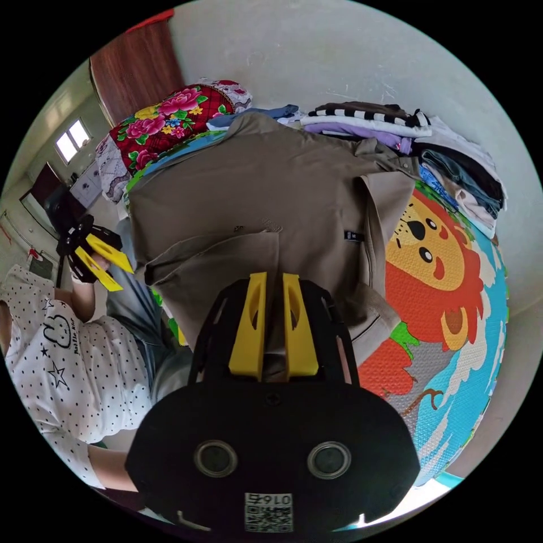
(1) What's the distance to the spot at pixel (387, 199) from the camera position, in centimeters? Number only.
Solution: 23.1
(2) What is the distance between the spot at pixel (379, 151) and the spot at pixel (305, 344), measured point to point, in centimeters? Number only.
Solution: 52.5
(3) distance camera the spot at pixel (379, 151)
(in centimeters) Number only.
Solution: 30.1
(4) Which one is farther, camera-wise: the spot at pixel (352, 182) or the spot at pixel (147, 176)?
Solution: spot at pixel (147, 176)
